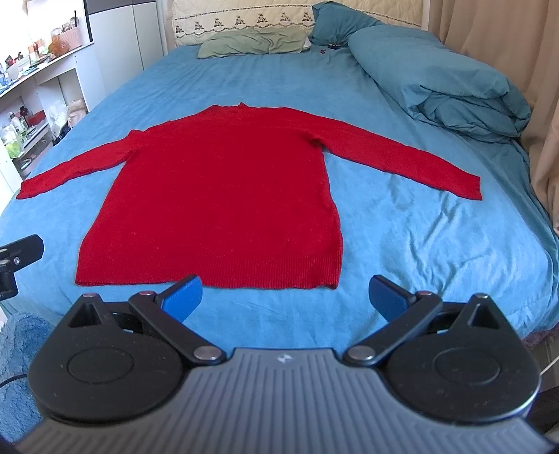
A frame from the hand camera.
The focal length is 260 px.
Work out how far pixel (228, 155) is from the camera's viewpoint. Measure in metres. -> 0.519 metres
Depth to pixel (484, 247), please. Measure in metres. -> 0.360 metres
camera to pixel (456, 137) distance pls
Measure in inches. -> 23.9 inches
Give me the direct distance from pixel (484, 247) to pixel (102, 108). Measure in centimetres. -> 125.0 centimetres
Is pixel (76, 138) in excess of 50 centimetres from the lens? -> yes
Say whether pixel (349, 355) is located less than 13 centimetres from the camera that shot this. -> yes
